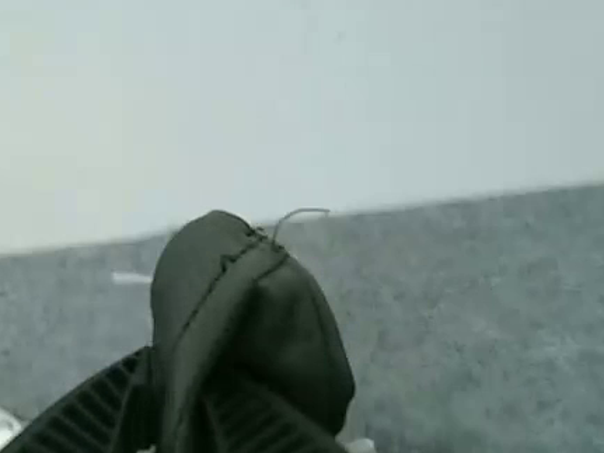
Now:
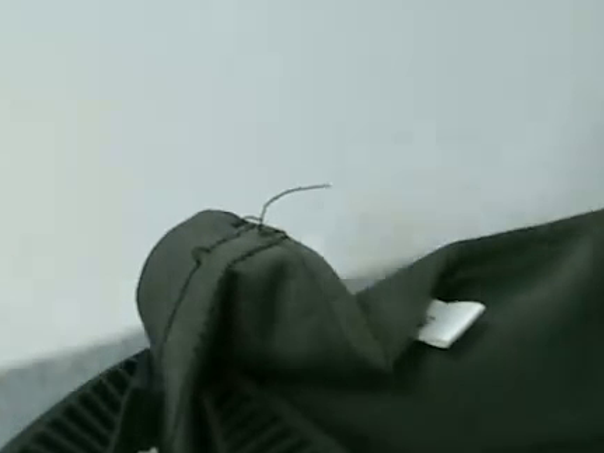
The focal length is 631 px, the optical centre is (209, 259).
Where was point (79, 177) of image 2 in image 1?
[125, 65]
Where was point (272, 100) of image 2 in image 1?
[325, 15]
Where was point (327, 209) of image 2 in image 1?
[358, 138]
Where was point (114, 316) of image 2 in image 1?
[135, 215]
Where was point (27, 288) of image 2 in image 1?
[57, 172]
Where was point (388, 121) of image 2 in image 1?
[434, 56]
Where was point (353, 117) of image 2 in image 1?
[401, 46]
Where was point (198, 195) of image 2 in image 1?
[236, 103]
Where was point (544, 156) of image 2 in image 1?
[578, 117]
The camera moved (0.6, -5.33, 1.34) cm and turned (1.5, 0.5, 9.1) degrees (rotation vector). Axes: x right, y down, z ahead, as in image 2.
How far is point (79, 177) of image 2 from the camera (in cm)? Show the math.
In image 1: (125, 65)
Lens distortion: small
Without the rotation = (125, 65) rotated by (-1.5, -0.5, -9.1) degrees = (92, 99)
Disparity in y = 99 - 177 = -78 px
Pixels from centre = 99 - 259 = -160 px
Depth = (focal length × move down - pixels from centre × move ahead) / disparity = (631 × (-5.33) - (-160) × 1.34) / (-78) = (-3363.23 - (-214.4)) / (-78) = -3148.83 / (-78) = 40.4 cm
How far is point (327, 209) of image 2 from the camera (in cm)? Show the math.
In image 1: (358, 138)
Lens distortion: small
Without the rotation = (358, 138) rotated by (-1.5, -0.5, -9.1) degrees = (332, 134)
Disparity in y = 134 - 209 = -75 px
Pixels from centre = 134 - 259 = -125 px
Depth = (focal length × move down - pixels from centre × move ahead) / disparity = (631 × (-5.33) - (-125) × 1.34) / (-75) = (-3363.23 - (-167.5)) / (-75) = -3195.73 / (-75) = 42.6 cm
